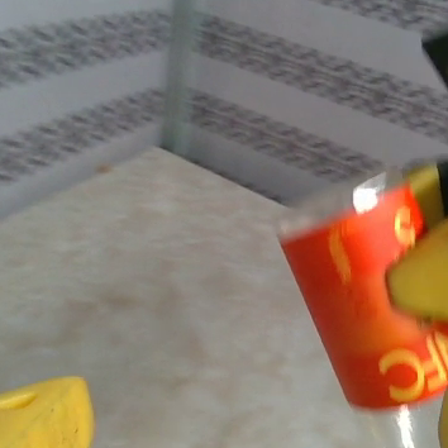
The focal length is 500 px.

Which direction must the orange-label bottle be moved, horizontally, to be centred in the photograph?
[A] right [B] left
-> [B] left
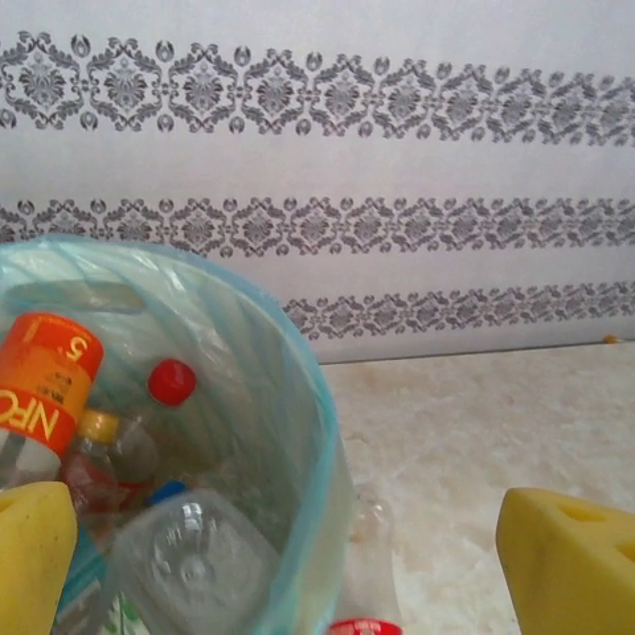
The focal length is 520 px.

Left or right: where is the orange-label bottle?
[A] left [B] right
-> [A] left
